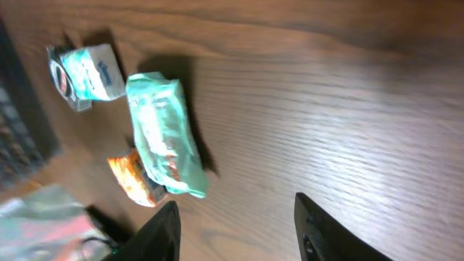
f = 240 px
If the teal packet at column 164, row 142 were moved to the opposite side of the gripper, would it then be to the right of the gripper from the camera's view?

yes

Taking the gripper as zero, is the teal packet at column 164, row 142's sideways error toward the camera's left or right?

left

